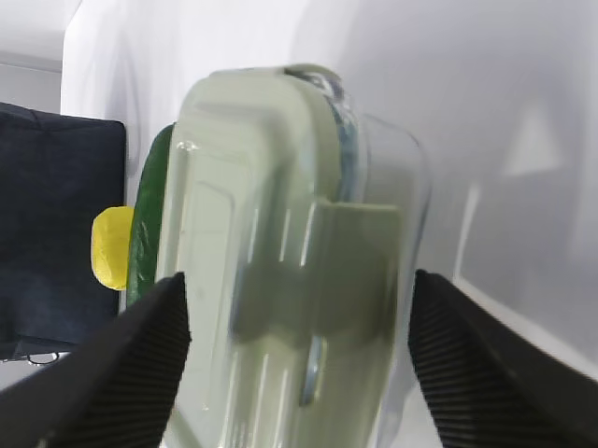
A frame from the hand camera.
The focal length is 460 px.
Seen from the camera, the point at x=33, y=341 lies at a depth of 44.2 cm.
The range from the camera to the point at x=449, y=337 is 9.5 cm.
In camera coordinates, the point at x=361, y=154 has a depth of 11.1 cm.
